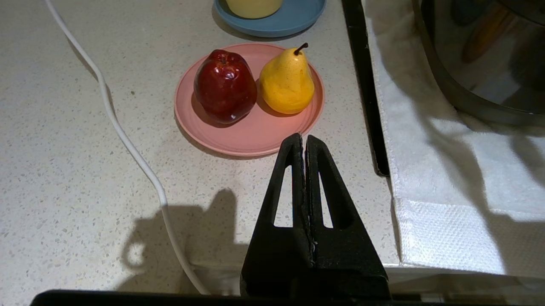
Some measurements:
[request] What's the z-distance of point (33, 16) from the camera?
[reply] Close to 0.461 meters.
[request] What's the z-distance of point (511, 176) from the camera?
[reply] Around 0.314 meters.
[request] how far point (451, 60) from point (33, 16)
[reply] That's roughly 0.639 meters.
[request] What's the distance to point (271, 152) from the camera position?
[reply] Maybe 0.322 meters.
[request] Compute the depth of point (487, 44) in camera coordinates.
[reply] It's roughly 0.272 meters from the lens.
